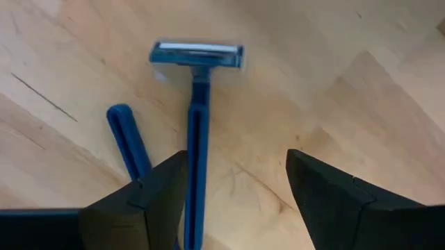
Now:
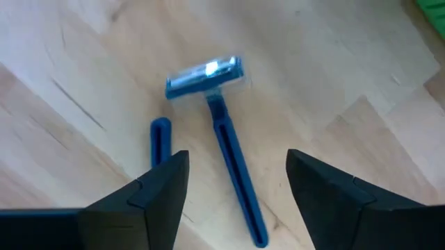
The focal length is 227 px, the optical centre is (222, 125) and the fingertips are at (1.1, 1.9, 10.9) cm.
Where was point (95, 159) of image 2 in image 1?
[73, 155]
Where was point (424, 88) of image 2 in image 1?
[437, 30]
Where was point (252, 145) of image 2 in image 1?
[241, 122]
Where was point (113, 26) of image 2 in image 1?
[68, 6]
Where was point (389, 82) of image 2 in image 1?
[394, 31]
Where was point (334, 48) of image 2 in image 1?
out of view
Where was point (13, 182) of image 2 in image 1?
out of view
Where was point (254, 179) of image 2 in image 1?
[251, 160]
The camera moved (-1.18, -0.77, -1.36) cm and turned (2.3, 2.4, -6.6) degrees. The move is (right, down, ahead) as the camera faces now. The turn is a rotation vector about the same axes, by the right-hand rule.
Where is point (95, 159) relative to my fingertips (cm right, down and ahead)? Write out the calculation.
Same point in image 1: (73, 155)
Lens distortion: small
Corrected for the turn = (73, 155) rotated by (-2.3, -2.4, 6.6) degrees = (55, 147)
Shift in x = 55 - 95 = -40 px
Pixels from centre = 55 - 222 = -167 px
Depth = (focal length · move right - pixels from centre · move ahead) / shift = (227 · (-1.18) - (-167) · (-1.36)) / (-40) = (-267.86 - 227.12) / (-40) = -494.98 / (-40) = 12.4 cm
Right of the camera = (x - centre x) · depth / focal length = (95 - 222) · 12.4 / 227 = -6.9 cm
Down from the camera = (y - centre y) · depth / focal length = (159 - 125) · 12.4 / 227 = 1.9 cm
From the fingertips = (right, down, depth) - fingertips = (-6.9, 1.9, 12.4) - (1.1, 1.9, 10.9) = (-8.0, 0.0, 1.5) cm
Would the fingertips close on that exact spot? no
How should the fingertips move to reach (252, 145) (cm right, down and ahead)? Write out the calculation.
Same point in image 1: (241, 122)
Lens distortion: small
Corrected for the turn = (241, 122) rotated by (-2.3, -2.4, 6.6) degrees = (231, 133)
Shift in x = 231 - 252 = -21 px
Pixels from centre = 231 - 222 = 9 px
Depth = (focal length · move right - pixels from centre · move ahead) / shift = (227 · (-1.18) - 9 · (-1.36)) / (-21) = (-267.86 - (-12.24)) / (-21) = -255.62 / (-21) = 12.2 cm
Right of the camera = (x - centre x) · depth / focal length = (252 - 222) · 12.2 / 227 = 1.6 cm
Down from the camera = (y - centre y) · depth / focal length = (145 - 125) · 12.2 / 227 = 1.1 cm
From the fingertips = (right, down, depth) - fingertips = (1.6, 1.1, 12.2) - (1.1, 1.9, 10.9) = (0.5, -0.8, 1.3) cm
Would the fingertips close on that exact spot? maybe
